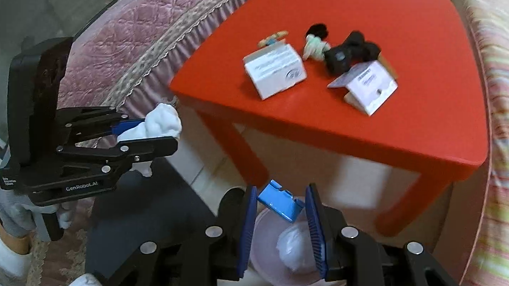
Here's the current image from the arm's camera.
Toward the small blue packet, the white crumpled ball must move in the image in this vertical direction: up.
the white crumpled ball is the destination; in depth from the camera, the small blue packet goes farther
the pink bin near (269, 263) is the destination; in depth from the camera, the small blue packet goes farther
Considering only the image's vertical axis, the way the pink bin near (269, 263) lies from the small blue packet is down.
